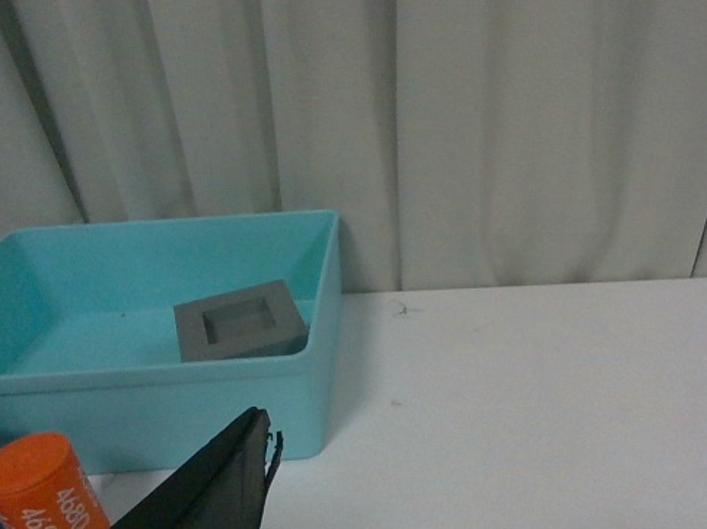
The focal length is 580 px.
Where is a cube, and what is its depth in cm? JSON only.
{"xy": [241, 324], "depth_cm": 46.0}
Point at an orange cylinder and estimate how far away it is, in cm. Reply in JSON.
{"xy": [40, 502], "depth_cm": 32.0}
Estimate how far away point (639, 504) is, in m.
0.393
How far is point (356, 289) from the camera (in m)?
0.628
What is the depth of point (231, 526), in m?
0.084
